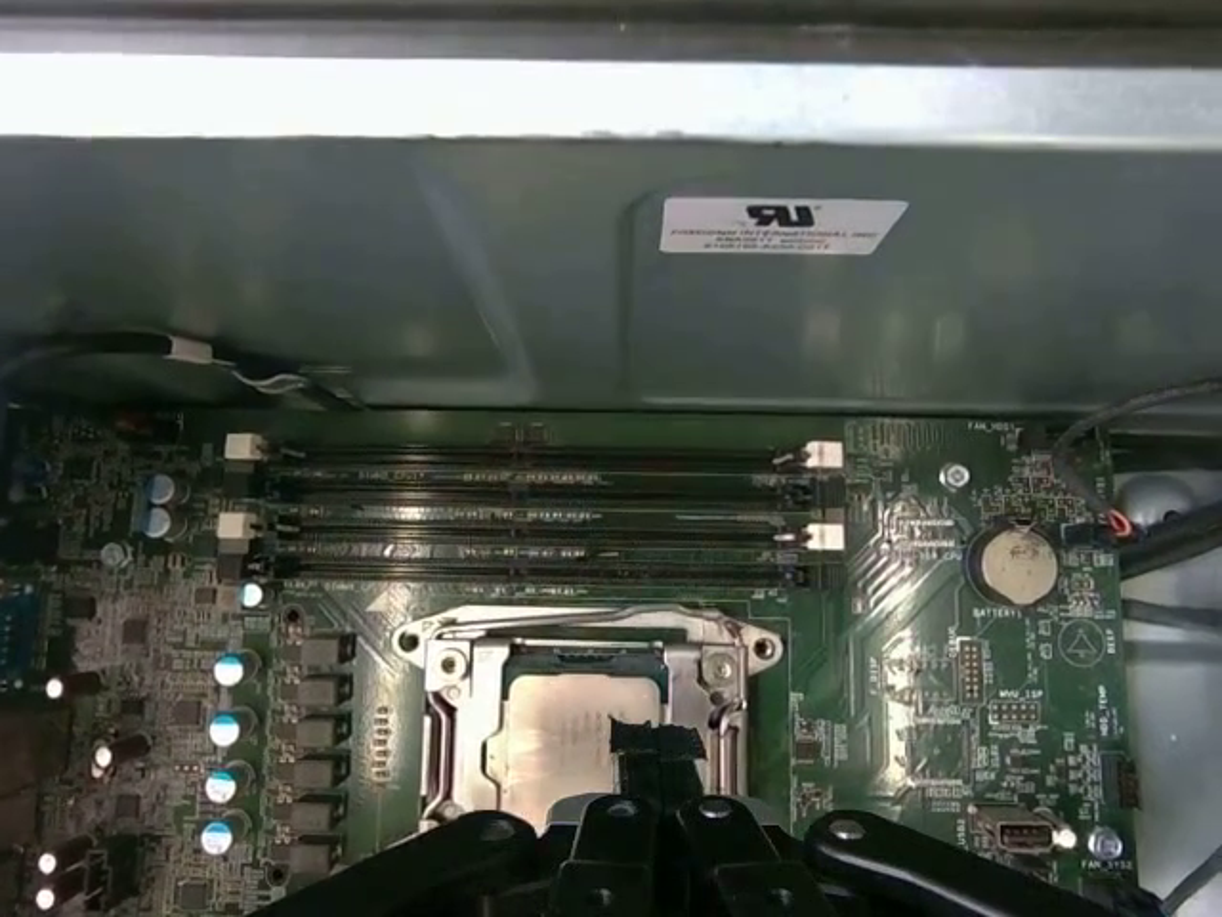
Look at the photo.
Which side of the round coin battery located at 1009,564 is the inner side, facing the cpu, in the image, left or right?
A: left
B: right
Answer: A: left
From the camera's view, which side of the round coin battery located at 1009,564 should you push, left or right, to slide it away from the cpu?
A: right
B: left
Answer: B: left
In pixel coordinates with the origin at the top-left and y increasing downward, which has the larger y value: the cpu or the round coin battery located at 1009,564?
A: the cpu
B: the round coin battery
Answer: A: the cpu
